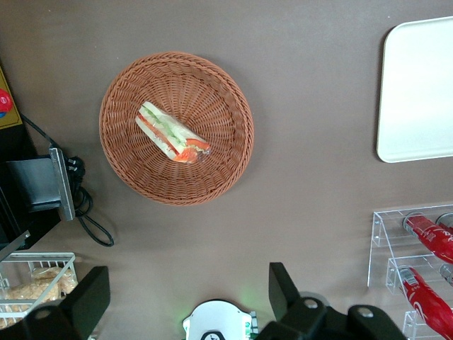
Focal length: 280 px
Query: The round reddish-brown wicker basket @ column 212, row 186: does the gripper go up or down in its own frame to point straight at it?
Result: down
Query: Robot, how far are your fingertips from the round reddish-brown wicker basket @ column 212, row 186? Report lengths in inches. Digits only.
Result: 16.2
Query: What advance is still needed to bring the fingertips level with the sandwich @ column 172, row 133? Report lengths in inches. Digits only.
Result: 13.4
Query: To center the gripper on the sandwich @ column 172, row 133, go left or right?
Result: left
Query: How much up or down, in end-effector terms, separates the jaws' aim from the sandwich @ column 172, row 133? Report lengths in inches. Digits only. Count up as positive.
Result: 2.7
